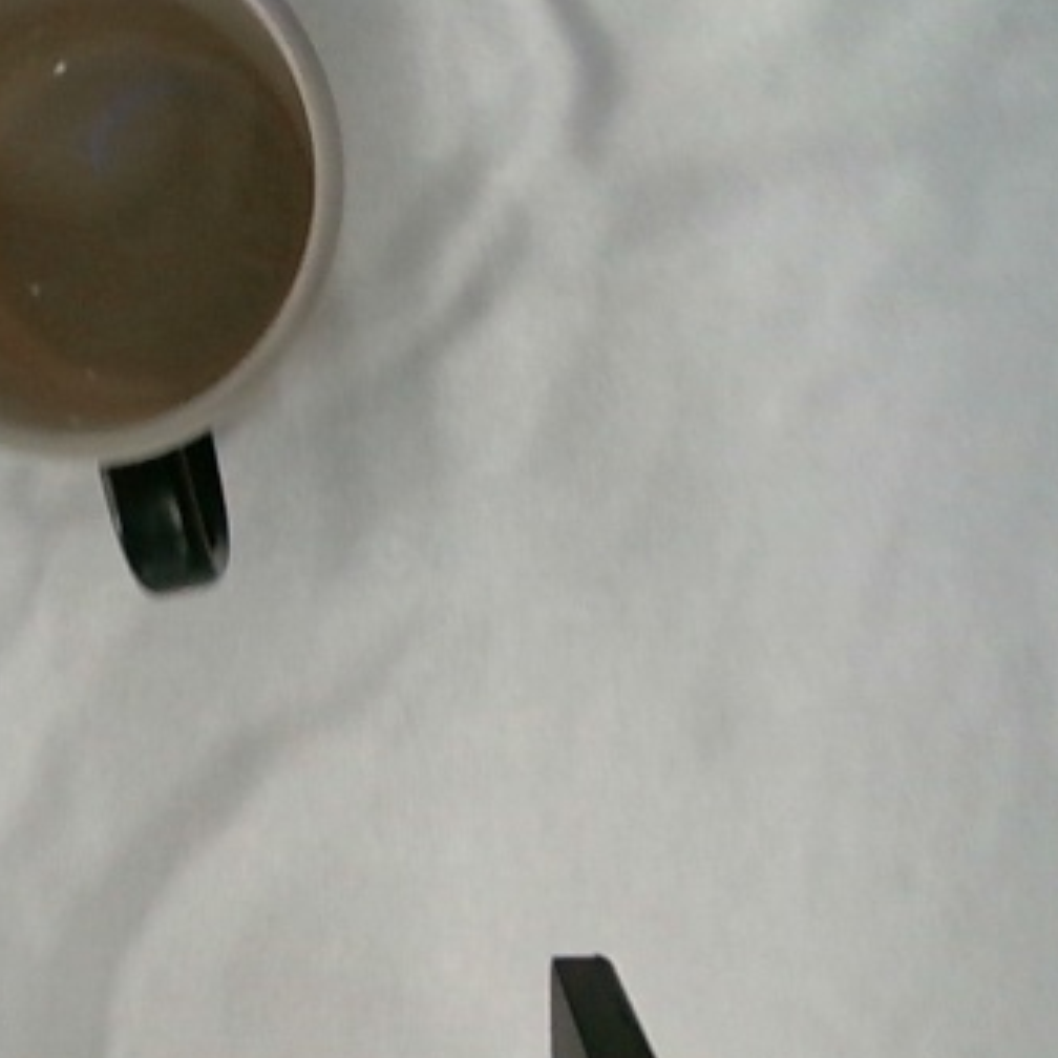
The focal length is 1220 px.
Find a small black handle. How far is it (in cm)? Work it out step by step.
Pixel: (171, 524)
Edge pixels: (156, 457), (189, 588)
Size in the image = √((189 - 156)² + (588 - 457)²) = 135 px
True size ≈ 3.0 cm
Distance from the camera = focal length × true size / size in the image = 1220 × 3.0 / 135 = 27.1 cm
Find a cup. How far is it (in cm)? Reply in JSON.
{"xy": [67, 162], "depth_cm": 27.8}
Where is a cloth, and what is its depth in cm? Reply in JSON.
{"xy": [788, 470], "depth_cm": 29.7}
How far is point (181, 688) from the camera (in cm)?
30.4
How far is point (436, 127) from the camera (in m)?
0.282
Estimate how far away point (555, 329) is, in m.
0.290
